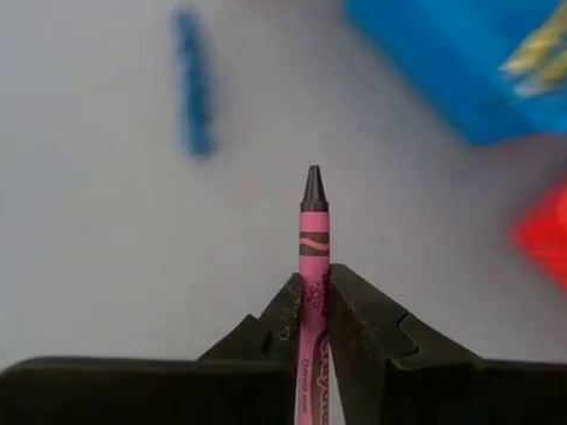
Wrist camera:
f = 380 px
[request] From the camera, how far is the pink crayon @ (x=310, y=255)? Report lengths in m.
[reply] 0.098 m, roughly.
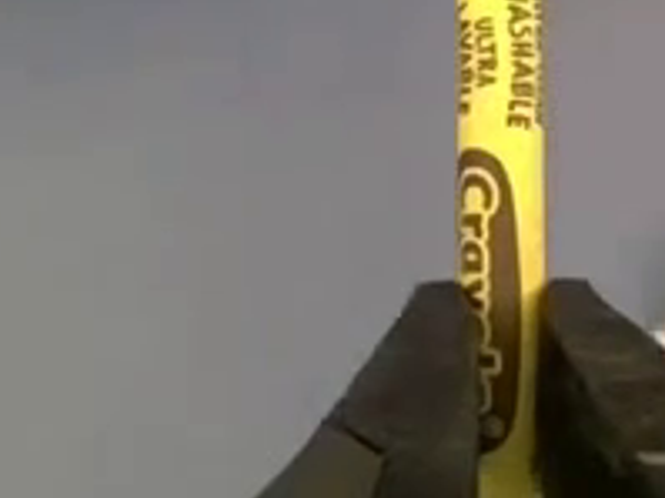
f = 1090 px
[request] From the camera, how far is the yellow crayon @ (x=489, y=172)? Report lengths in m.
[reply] 0.102 m, roughly.
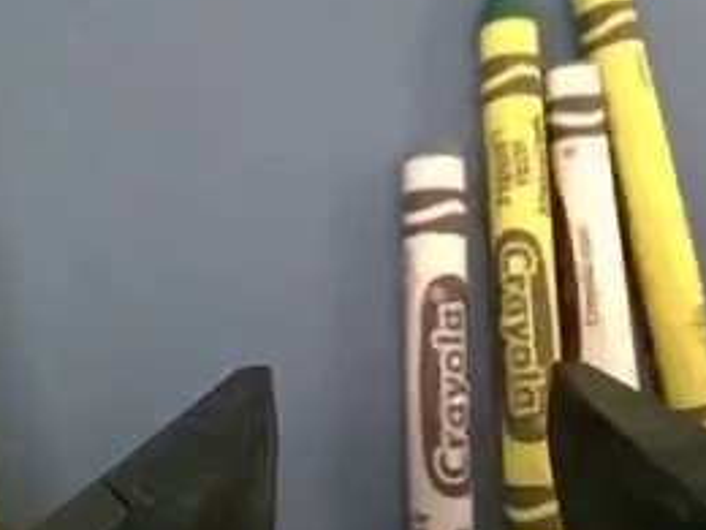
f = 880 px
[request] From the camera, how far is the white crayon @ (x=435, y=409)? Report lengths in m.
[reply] 0.117 m, roughly.
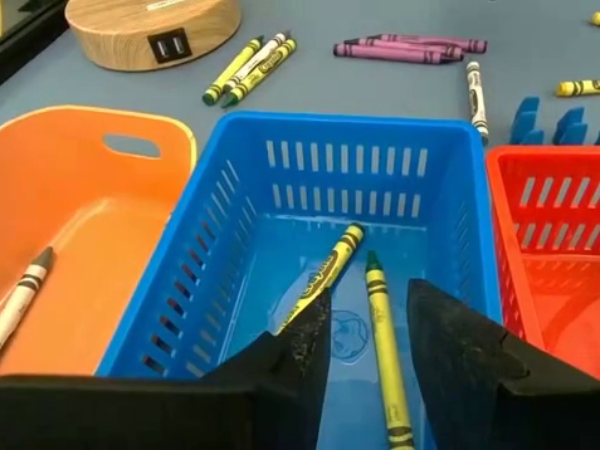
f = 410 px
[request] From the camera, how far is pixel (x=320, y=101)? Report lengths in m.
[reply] 0.280 m, roughly.
